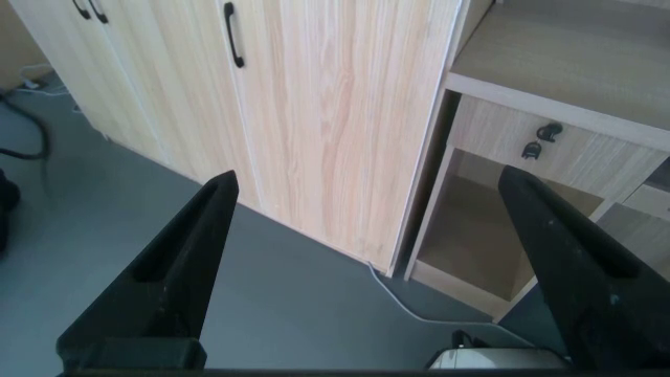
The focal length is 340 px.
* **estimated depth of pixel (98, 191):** 133.5 centimetres.
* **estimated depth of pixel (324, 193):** 90.4 centimetres.
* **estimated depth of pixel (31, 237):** 121.8 centimetres.
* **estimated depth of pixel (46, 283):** 110.8 centimetres.
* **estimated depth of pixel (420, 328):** 100.0 centimetres.
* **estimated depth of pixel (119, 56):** 94.1 centimetres.
